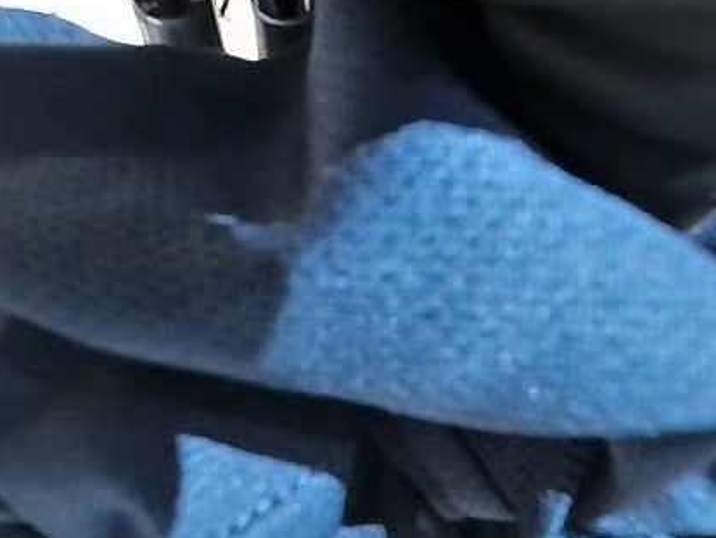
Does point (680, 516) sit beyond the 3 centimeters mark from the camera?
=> yes
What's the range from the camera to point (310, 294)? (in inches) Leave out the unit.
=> 2.1
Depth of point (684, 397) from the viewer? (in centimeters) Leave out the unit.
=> 6.0
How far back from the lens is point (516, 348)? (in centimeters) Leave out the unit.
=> 5.5
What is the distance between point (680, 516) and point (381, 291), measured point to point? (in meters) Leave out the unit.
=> 0.045
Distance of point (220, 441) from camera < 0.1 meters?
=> yes
